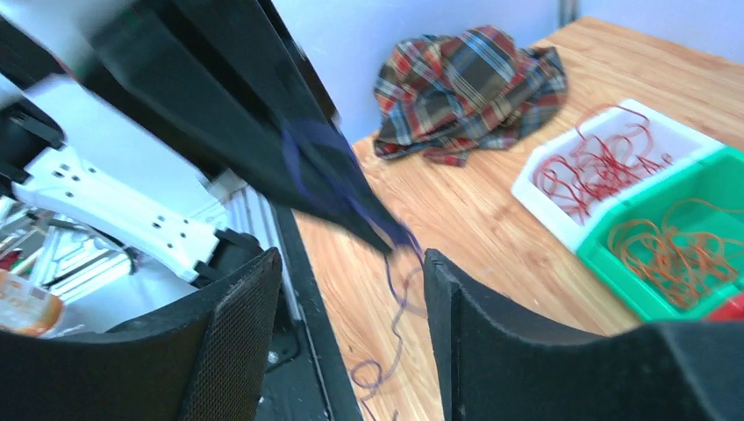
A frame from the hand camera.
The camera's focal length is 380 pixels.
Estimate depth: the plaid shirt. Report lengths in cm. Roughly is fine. approx. 60 cm
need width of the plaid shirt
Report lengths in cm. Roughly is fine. approx. 19 cm
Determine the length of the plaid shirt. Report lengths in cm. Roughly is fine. approx. 33 cm
